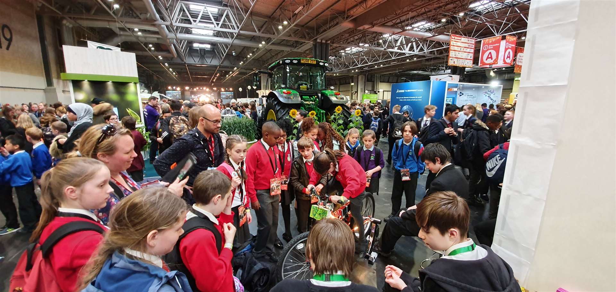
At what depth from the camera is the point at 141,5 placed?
30.3 ft

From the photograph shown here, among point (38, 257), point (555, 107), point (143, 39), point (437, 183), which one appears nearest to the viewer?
point (38, 257)

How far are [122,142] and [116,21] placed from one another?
11.1 meters

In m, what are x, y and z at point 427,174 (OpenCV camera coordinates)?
(2.92, 0.69, 5.86)

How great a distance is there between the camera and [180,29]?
481 inches

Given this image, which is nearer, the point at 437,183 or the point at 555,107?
the point at 555,107

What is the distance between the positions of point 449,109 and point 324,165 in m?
3.70

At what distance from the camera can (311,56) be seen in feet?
56.1

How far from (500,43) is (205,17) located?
1294cm

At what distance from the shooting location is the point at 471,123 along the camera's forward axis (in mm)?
5273

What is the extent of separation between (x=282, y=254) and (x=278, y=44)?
12864 mm

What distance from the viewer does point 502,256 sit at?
178 centimetres

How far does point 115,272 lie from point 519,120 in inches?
92.6

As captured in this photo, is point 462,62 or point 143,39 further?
point 143,39

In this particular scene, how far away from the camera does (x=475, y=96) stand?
35.5 feet

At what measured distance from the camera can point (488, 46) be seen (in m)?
8.89

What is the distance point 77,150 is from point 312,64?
7239mm

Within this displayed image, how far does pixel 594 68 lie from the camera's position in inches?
49.8

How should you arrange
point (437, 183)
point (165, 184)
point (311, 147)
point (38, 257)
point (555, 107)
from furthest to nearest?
point (311, 147), point (437, 183), point (165, 184), point (555, 107), point (38, 257)

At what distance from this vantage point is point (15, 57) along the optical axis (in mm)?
8297

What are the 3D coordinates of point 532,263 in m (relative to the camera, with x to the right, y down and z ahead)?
(1.50, 0.79, 1.60)

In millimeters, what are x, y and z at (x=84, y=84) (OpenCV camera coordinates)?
(-7421, -2027, 7930)

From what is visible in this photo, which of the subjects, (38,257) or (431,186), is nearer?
(38,257)
